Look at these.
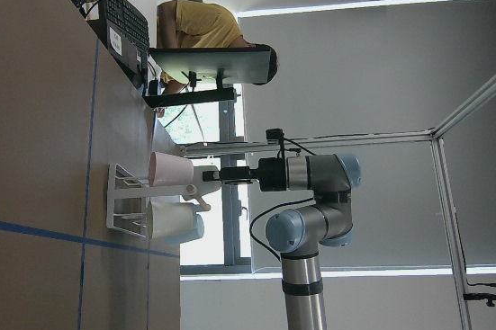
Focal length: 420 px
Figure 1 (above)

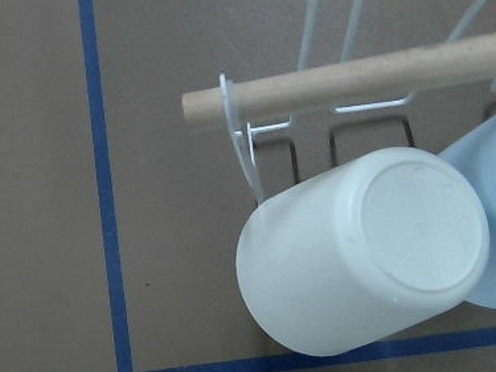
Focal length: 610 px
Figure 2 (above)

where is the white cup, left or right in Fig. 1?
left

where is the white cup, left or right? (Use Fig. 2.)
right

